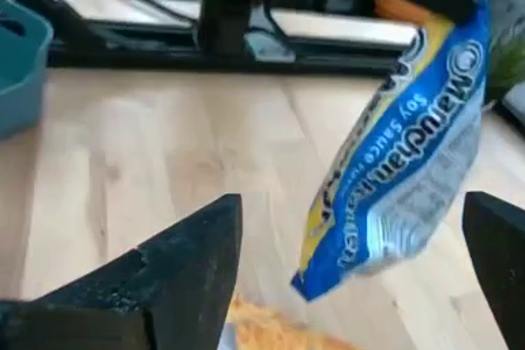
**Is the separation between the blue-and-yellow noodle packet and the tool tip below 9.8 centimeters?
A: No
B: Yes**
B: Yes

